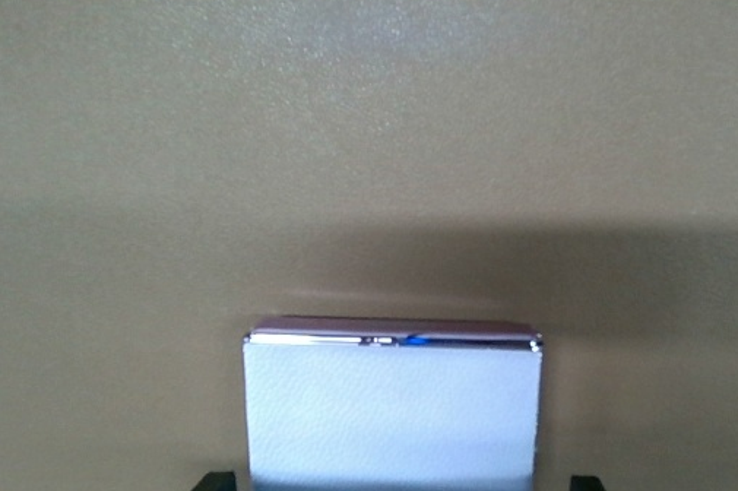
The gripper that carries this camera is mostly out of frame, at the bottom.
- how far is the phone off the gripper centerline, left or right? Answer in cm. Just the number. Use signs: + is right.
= -0.3
